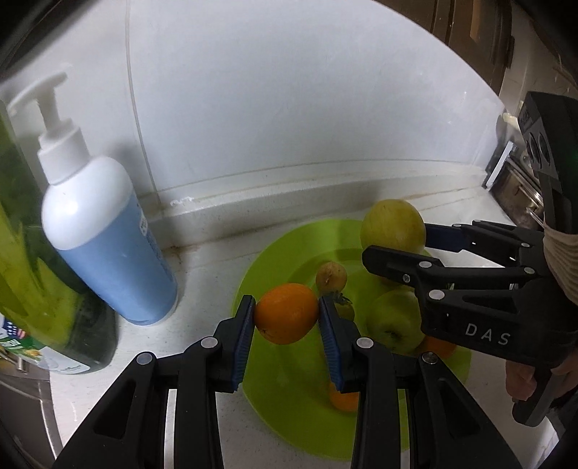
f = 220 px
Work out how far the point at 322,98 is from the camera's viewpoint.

162 millimeters

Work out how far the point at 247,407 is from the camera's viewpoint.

126 millimeters

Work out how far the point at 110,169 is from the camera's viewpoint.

78 millimeters

